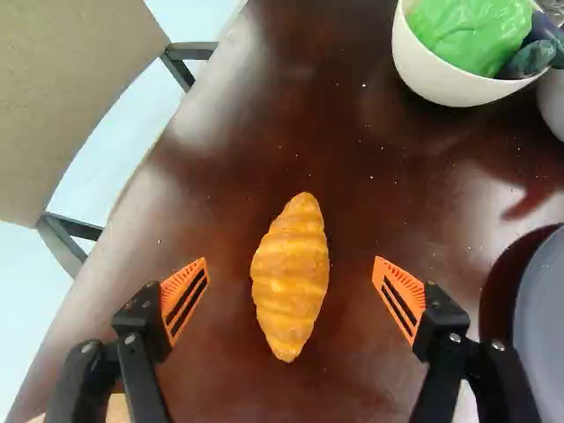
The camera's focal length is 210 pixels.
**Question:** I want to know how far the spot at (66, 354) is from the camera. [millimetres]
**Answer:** 189 millimeters

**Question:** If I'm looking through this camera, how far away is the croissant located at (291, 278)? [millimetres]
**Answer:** 163 millimeters

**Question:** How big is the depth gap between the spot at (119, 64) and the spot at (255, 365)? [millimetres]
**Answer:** 246 millimeters

